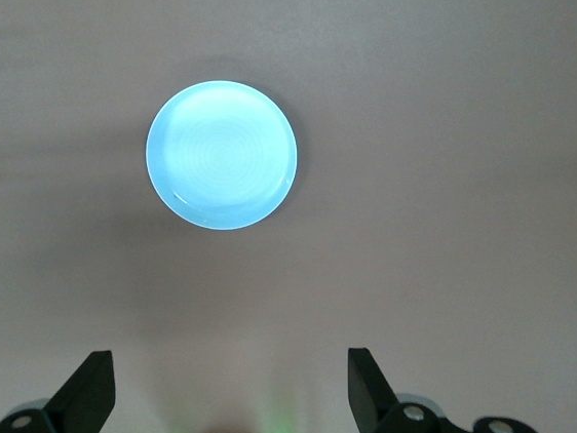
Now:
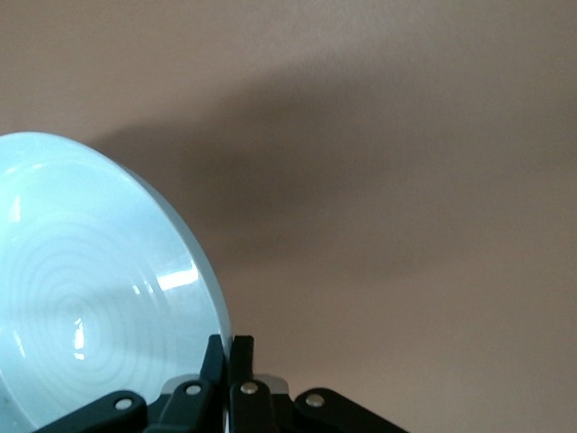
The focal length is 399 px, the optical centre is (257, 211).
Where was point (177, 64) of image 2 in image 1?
[210, 27]
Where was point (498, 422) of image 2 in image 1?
[368, 316]
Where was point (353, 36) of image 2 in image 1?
[323, 37]
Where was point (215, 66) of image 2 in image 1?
[235, 34]
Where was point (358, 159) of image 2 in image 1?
[312, 115]
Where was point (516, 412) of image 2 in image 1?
[381, 310]
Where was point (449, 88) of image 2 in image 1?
[372, 82]
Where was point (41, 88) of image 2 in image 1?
[111, 20]
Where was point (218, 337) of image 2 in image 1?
on the gripper
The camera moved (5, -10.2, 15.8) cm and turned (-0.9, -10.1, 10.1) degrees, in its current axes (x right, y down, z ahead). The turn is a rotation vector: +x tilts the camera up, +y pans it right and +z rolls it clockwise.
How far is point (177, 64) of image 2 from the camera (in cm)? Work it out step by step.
In image 1: (210, 27)
Lens distortion: small
With the camera's turn undone = (210, 27) rotated by (0.9, 10.1, -10.1) degrees = (248, 27)
Parallax in x = 248 − 177 = 71 px
Pixels from centre = 248 − 257 = -9 px
Depth = (focal length × move right − pixels from centre × move ahead) / parallax = (399 × 5 − (-9) × 15.8) / 71 = (1995 − (-142.2)) / 71 = 2137.2 / 71 = 30.1 cm
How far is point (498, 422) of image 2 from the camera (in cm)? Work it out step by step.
In image 1: (368, 316)
Lens distortion: small
With the camera's turn undone = (368, 316) rotated by (0.9, 10.1, -10.1) degrees = (466, 288)
Parallax in y = 288 − 422 = -134 px
Pixels from centre = 288 − 211 = 77 px
Depth = (focal length × move down − pixels from centre × move ahead) / parallax = (399 × (-10.2) − 77 × 15.8) / (-134) = (-4069.8 − 1216.6) / (-134) = -5286.4 / (-134) = 39.5 cm
